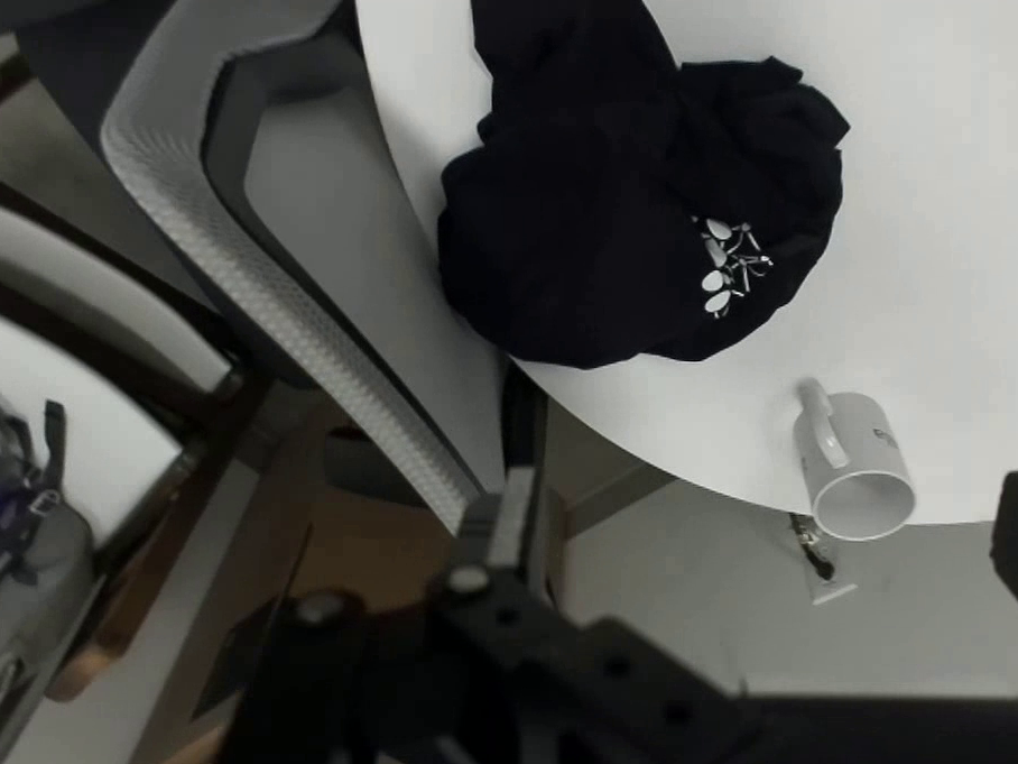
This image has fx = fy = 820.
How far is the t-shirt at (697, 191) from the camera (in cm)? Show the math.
Real size ≈ 25.7 cm
Edge pixels: (443, 171), (841, 203)
Size in the image = √((841 - 443)² + (203 - 171)²) = 399 px
Distance = focal length · real size / size in the image = 820 · 25.7 / 399 = 52.8 cm
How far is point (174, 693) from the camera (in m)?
1.27
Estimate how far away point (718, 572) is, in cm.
143.1
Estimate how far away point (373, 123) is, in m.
0.58
